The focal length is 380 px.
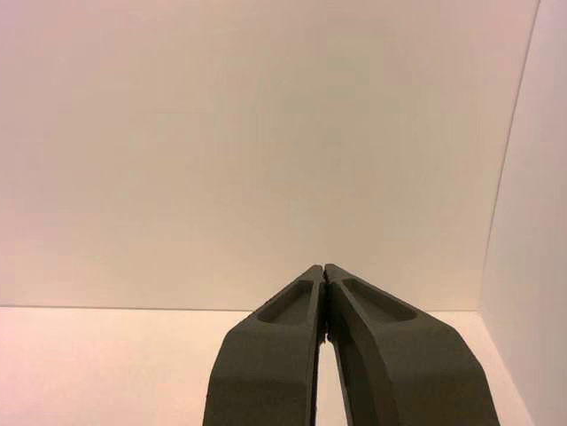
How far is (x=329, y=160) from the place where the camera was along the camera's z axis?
488mm

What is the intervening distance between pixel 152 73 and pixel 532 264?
50.6cm

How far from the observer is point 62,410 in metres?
0.457

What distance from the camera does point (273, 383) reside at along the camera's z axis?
0.070 metres

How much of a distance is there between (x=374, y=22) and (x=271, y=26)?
0.376ft

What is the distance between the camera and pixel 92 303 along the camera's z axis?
61.2 cm

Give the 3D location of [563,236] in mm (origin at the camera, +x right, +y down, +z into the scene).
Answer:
(297, 25, 381)

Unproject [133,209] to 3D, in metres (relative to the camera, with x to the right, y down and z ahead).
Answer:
(-0.208, -0.004, 0.535)

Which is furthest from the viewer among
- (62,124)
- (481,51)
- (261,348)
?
(62,124)

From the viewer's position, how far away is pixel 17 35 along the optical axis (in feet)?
1.447

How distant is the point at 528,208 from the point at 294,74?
12.75 inches

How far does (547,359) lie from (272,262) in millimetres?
363

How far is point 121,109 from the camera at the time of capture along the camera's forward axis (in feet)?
1.558

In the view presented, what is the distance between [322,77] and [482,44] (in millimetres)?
187

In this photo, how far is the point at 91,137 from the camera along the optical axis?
49.3 centimetres

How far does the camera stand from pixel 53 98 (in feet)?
1.555

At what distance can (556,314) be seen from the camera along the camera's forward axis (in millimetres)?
396

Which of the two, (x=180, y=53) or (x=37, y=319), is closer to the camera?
(x=180, y=53)

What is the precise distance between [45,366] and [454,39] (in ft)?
2.148

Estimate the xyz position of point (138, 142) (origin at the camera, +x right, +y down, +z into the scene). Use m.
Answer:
(-0.185, -0.091, 0.492)

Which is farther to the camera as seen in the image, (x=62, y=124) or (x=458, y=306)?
(x=458, y=306)

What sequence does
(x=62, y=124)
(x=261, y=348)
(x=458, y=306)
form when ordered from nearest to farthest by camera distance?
(x=261, y=348) → (x=62, y=124) → (x=458, y=306)

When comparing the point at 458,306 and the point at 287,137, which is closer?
the point at 287,137
